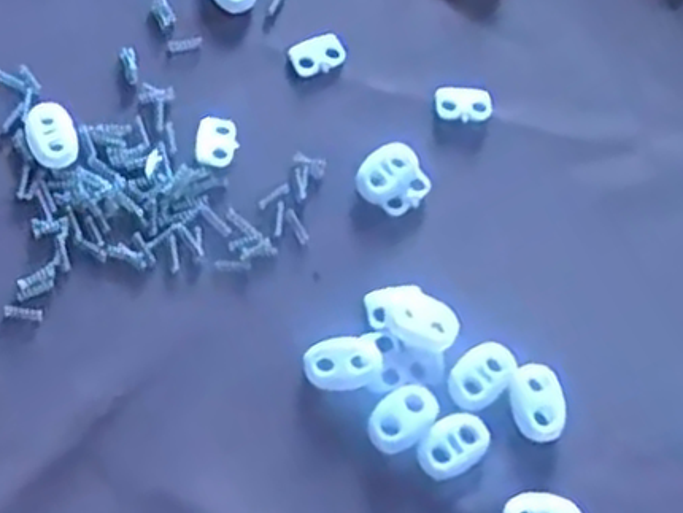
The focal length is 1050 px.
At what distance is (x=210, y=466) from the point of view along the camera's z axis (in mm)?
303

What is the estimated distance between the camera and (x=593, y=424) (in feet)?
1.05

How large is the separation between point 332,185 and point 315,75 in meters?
0.04

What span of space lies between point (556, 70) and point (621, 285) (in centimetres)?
8.0

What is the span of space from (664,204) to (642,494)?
0.10 metres

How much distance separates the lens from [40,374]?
30.6 cm

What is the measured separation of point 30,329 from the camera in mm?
311

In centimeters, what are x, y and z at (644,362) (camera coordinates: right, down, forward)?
(9.1, 3.2, 33.1)

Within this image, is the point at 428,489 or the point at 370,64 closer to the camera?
the point at 428,489

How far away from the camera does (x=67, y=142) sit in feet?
1.08

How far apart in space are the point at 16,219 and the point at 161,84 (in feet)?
0.22

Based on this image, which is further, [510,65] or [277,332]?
[510,65]

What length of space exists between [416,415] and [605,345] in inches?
2.51

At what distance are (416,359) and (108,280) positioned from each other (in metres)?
0.10

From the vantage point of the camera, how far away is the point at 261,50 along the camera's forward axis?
0.36 m

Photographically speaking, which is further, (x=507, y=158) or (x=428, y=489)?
(x=507, y=158)

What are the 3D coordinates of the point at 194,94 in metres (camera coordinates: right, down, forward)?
(-0.049, -0.054, 0.347)

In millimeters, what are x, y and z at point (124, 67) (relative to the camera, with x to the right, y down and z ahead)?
(-73, -63, 344)

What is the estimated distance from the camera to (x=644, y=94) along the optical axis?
1.224 ft

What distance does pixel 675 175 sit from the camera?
36.0 centimetres

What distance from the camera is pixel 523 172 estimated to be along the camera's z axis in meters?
0.35
